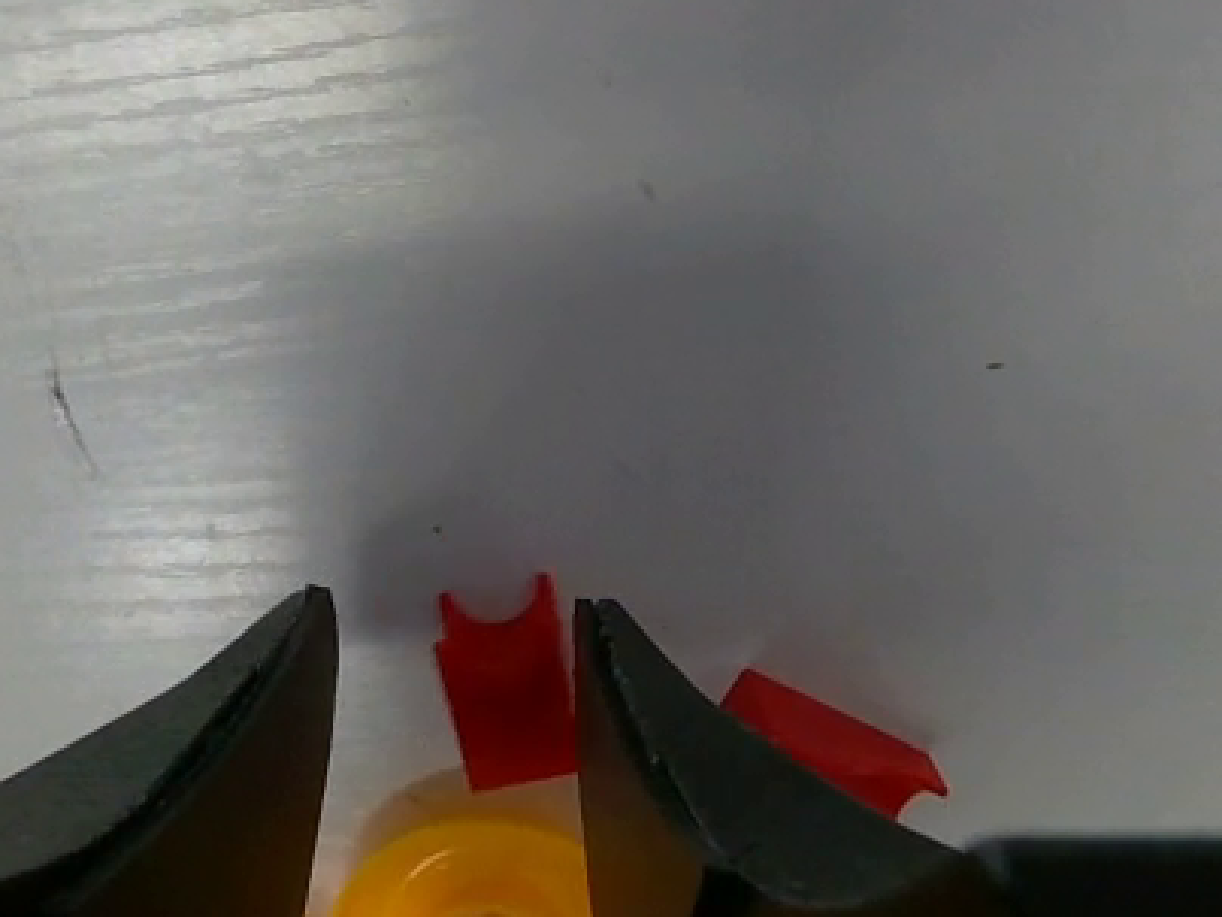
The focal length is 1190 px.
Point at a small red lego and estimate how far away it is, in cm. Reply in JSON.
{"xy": [506, 673], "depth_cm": 16.3}
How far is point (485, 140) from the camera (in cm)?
14.3
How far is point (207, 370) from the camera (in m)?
0.154
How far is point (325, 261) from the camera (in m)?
0.148
